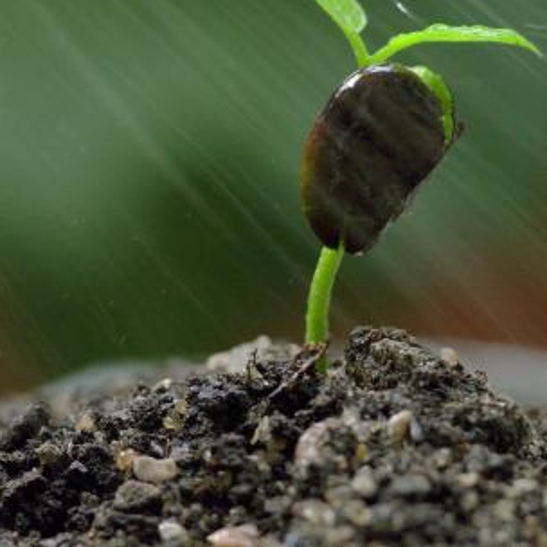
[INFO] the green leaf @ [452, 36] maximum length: 1.1 centimeters
